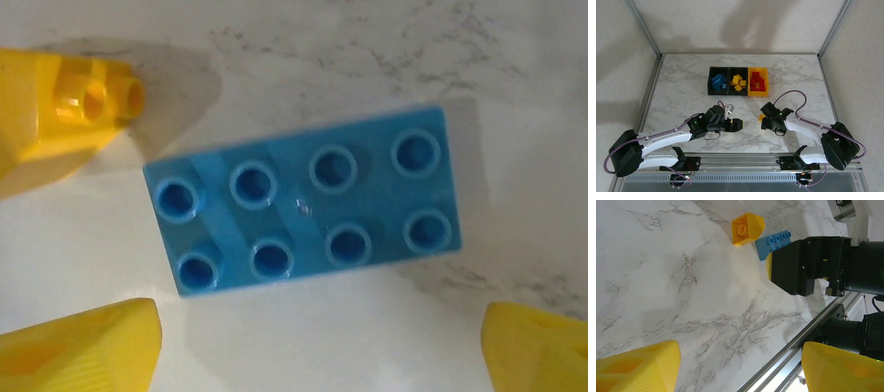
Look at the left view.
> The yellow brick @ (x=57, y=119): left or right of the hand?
Should be left.
